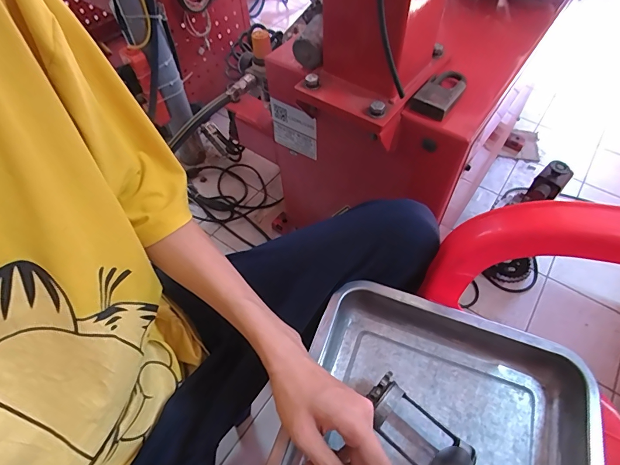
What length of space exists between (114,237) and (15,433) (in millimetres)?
160

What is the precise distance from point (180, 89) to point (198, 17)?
22.8 cm

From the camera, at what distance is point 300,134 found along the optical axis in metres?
0.687

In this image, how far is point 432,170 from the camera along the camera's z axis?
535 millimetres

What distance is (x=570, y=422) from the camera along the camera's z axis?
1.264 feet

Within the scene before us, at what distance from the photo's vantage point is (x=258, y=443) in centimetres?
74.7

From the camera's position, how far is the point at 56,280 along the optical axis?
27.3 centimetres

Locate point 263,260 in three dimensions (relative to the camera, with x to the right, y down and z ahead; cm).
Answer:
(-6.0, 3.7, 48.6)

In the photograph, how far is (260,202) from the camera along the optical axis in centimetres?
112.6

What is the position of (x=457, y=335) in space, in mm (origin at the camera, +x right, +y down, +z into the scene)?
(173, 119, 424)

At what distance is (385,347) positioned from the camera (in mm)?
438

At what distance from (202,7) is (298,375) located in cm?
109.3

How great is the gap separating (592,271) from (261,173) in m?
0.982

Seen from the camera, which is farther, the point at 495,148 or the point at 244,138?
the point at 495,148

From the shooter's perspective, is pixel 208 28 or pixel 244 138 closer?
pixel 244 138

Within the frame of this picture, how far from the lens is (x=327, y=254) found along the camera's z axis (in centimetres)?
47.0

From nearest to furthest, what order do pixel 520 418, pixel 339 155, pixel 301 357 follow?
pixel 301 357, pixel 520 418, pixel 339 155

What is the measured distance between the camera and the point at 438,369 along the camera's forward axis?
420mm

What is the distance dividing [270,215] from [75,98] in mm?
828

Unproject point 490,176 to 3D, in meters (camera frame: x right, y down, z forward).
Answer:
(0.584, -0.180, 1.170)

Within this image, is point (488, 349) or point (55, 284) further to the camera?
point (488, 349)

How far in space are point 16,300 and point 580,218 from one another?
0.455 meters

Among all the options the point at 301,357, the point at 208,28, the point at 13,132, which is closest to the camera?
the point at 13,132
